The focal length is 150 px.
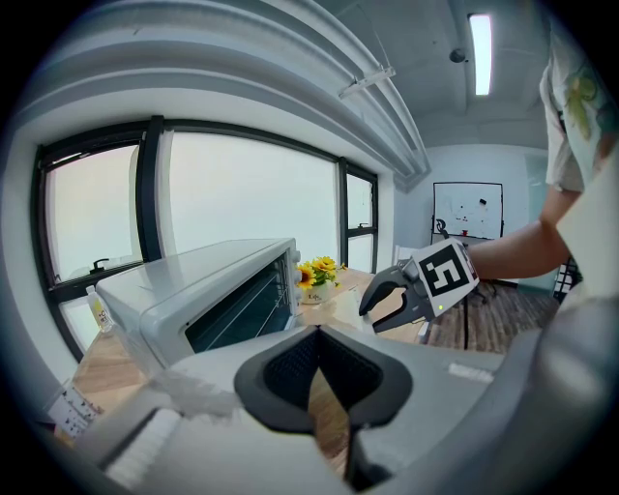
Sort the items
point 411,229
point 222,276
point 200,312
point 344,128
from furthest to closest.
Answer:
point 411,229
point 344,128
point 222,276
point 200,312

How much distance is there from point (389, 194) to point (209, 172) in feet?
6.742

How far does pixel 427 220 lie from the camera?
2.061 m

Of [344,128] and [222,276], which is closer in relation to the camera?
[222,276]

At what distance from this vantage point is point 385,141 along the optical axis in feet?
4.291

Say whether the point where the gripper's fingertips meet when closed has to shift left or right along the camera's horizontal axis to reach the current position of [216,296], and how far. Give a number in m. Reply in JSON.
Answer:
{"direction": "left", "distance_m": 0.101}

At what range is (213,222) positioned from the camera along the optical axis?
824mm

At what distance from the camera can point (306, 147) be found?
1.114m

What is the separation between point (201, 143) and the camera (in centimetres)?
66.6

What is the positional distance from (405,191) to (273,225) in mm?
2342

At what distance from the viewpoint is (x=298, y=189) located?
1.198 metres

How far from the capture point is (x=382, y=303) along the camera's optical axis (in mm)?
539

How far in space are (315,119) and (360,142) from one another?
595 mm

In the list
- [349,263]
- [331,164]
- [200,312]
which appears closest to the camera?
[200,312]

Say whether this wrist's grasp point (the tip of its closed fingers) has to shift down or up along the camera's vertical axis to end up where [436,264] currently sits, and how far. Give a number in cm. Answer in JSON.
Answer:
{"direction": "up", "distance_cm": 3.5}

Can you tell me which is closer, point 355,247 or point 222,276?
point 222,276

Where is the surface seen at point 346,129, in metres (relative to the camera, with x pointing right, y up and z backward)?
(0.308, 1.078, -1.066)

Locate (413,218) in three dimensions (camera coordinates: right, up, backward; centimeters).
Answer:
(177.2, 53.8, -223.2)

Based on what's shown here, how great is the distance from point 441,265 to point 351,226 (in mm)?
1643

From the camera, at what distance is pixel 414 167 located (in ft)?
6.234

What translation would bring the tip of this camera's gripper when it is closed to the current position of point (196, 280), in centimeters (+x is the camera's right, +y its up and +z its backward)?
(-12.6, 2.1, -1.6)

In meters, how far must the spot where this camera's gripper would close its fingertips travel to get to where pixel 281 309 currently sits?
0.372

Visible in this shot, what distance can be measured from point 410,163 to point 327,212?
5.456 feet

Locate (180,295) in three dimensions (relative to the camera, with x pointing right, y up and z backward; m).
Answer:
(-0.111, -0.039, -0.095)

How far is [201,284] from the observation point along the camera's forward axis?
11.8 cm

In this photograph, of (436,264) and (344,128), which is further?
(344,128)

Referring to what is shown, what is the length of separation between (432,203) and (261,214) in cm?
259.4
